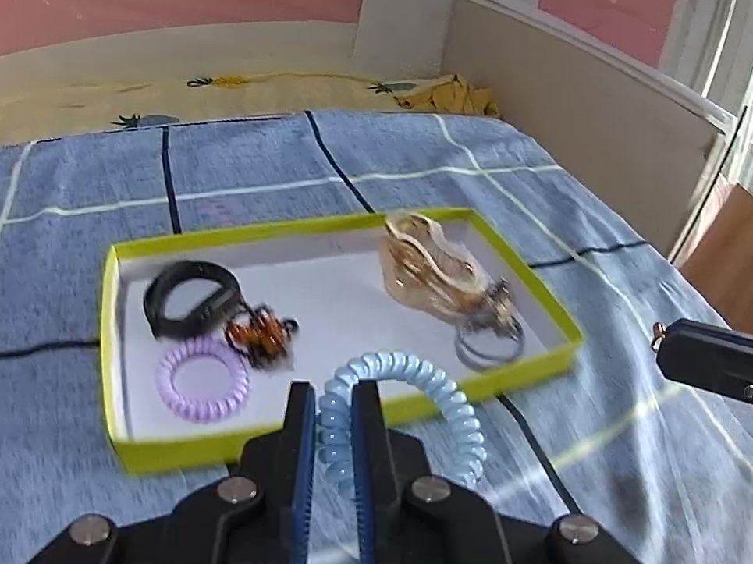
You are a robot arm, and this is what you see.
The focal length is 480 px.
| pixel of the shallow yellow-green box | column 541, row 286 |
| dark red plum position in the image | No dark red plum in view. |
